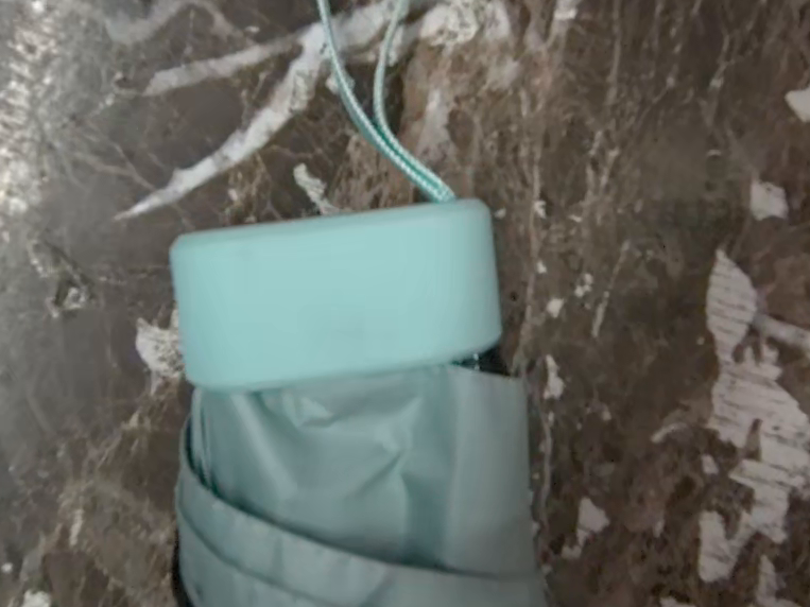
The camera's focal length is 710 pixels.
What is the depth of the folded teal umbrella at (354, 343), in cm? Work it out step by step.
True span ≈ 5.1 cm
Edges: (185, 361), (500, 329)
Span in the image = sqrt((500 - 185)^2 + (361 - 329)^2) = 317 px
Distance from the camera = focal length * true span / span in the image = 710 * 5.1 / 317 = 11.4 cm
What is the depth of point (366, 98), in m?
0.138
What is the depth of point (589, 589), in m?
0.154
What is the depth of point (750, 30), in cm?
14.8
